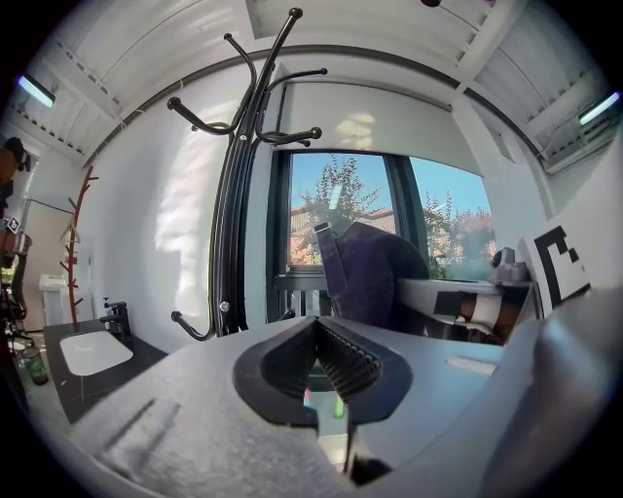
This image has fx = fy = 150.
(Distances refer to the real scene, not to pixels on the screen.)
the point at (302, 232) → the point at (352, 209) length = 29 cm
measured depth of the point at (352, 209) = 75 cm
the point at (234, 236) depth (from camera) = 17 cm
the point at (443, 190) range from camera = 72 cm
